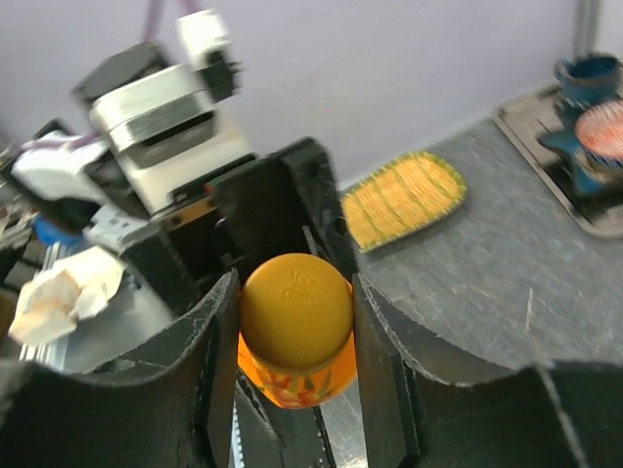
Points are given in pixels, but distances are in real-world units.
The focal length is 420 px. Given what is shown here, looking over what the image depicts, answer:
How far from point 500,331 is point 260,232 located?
45.3cm

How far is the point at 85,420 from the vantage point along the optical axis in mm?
41

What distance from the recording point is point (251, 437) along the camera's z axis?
23.18 inches

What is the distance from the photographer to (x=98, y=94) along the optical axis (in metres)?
0.225

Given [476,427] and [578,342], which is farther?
[578,342]

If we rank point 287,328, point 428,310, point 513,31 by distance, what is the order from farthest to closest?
point 513,31 > point 428,310 > point 287,328

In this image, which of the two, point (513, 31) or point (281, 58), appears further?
point (513, 31)

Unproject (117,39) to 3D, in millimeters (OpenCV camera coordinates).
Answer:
(-289, -290, 609)

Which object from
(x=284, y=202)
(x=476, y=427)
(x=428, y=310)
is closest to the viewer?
(x=476, y=427)

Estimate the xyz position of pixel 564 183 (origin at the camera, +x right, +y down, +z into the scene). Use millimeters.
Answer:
(394, -79, 652)

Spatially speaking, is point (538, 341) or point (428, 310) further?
point (428, 310)

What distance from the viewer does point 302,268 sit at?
0.455ft

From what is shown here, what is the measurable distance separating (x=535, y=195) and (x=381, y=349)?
2.207 ft

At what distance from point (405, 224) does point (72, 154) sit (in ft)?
1.639

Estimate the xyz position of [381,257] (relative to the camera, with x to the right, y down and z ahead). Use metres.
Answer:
(0.116, 0.038, 0.700)

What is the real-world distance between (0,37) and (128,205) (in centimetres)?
47.1

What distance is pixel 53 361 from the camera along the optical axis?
0.827 metres

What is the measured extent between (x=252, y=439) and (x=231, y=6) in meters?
0.632

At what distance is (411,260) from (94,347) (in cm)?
62.6

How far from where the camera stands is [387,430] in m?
0.078

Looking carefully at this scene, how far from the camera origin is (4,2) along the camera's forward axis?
0.544 m

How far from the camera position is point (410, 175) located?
2.513 ft

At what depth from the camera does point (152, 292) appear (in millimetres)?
197
